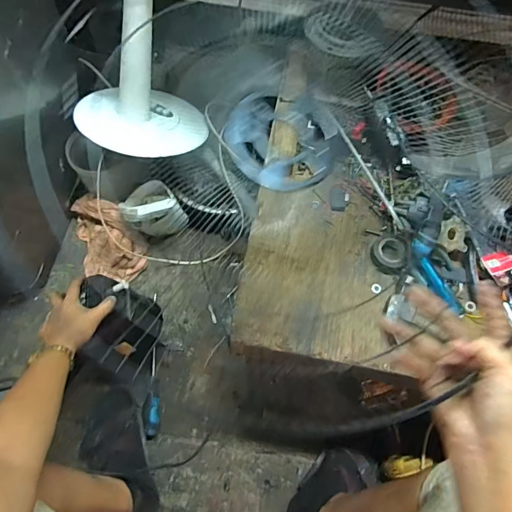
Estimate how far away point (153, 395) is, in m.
0.806
